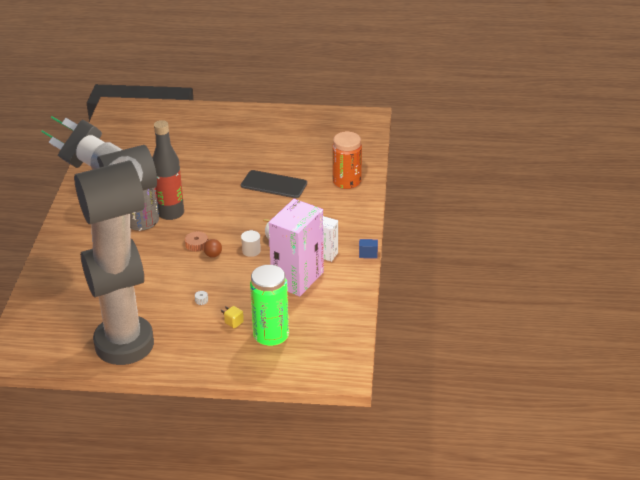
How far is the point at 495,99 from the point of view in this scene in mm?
4305

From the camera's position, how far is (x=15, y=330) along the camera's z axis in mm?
2250

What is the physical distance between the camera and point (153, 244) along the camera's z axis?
246.1 centimetres

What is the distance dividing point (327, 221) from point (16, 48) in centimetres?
270.5

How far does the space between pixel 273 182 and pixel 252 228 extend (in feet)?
0.549

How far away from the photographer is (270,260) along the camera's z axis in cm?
230.9

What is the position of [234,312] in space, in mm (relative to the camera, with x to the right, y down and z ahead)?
(-168, 142, 2239)

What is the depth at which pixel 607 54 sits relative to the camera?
4.567 m

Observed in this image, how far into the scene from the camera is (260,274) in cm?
213.9

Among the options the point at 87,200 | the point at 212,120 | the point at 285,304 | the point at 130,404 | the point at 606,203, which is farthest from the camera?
the point at 606,203

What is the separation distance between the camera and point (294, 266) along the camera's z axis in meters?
2.279

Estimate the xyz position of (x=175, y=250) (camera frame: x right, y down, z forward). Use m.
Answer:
(-0.309, 0.022, 2.444)

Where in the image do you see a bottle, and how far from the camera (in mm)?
(167, 175), 2455 mm

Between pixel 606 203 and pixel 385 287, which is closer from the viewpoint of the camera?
pixel 385 287

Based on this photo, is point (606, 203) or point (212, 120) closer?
point (212, 120)

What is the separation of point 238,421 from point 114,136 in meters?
0.823

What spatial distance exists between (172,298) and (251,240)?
0.212m

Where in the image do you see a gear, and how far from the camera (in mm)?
(195, 241), 2440 mm

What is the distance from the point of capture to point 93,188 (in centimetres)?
185.6
